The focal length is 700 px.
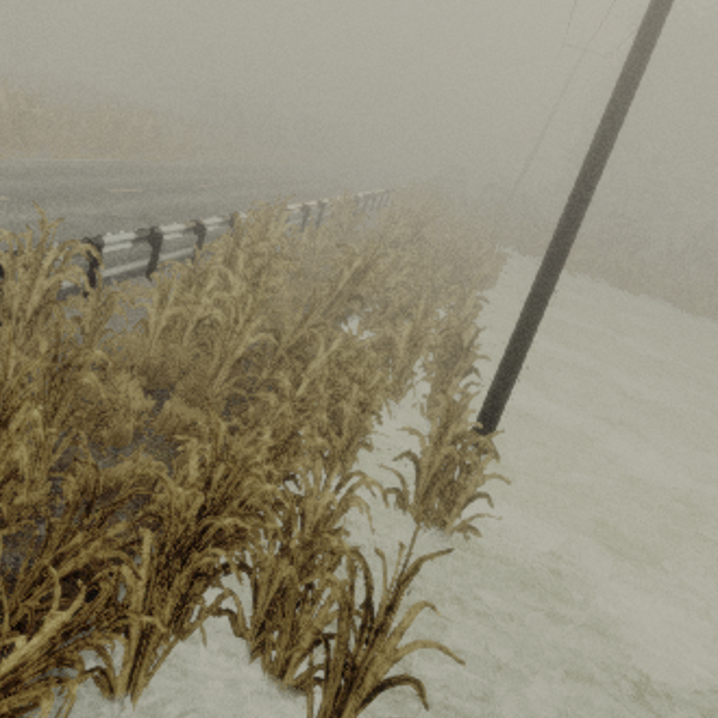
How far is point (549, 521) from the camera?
1030 cm

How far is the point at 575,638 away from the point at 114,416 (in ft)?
16.7

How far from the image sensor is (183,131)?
3474 cm

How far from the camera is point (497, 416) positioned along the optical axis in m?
10.6

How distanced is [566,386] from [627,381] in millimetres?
3151

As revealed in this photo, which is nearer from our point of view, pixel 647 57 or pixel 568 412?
pixel 647 57

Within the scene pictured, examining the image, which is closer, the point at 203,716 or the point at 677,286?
the point at 203,716

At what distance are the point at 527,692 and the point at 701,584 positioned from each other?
436cm

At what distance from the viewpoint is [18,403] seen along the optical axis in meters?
3.87

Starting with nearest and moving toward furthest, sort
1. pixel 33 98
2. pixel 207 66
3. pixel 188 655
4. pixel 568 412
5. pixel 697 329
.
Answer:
pixel 188 655, pixel 568 412, pixel 33 98, pixel 697 329, pixel 207 66

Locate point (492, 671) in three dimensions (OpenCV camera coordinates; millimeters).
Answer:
(1076, 2667, 6943)

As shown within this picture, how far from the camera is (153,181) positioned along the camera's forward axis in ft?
67.7

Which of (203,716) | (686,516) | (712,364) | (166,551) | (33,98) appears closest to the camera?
(166,551)

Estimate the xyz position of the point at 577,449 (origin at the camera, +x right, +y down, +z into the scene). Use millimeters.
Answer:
(3685, 1440, 13592)

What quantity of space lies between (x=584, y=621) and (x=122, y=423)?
5.24 meters

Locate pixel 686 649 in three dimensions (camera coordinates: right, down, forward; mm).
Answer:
(3281, 2916, 8592)

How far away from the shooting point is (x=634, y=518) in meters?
11.4

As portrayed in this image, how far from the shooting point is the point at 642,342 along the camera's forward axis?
2612cm

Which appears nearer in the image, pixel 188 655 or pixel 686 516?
pixel 188 655

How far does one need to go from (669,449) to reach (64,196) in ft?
45.4

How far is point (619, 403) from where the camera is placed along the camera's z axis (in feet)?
57.9

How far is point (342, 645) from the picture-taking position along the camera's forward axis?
4806 millimetres

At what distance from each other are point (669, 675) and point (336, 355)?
178 inches
